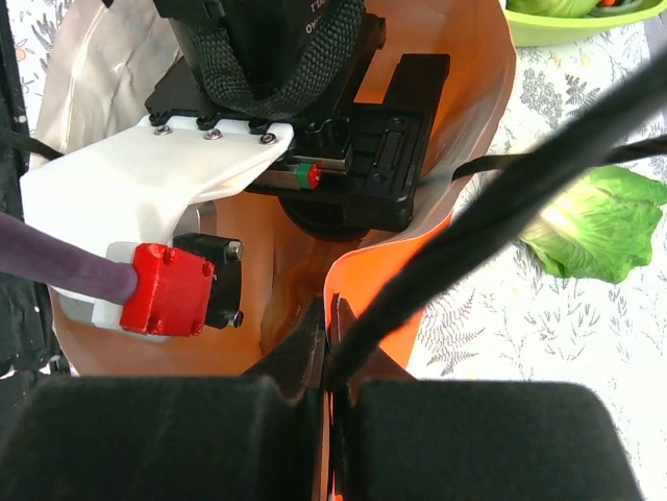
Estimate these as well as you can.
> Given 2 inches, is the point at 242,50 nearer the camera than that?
no
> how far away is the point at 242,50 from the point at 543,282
16.8 inches
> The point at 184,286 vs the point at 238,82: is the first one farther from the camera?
no
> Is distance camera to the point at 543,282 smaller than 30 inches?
yes
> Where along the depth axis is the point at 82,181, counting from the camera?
Roughly 4.2 inches.
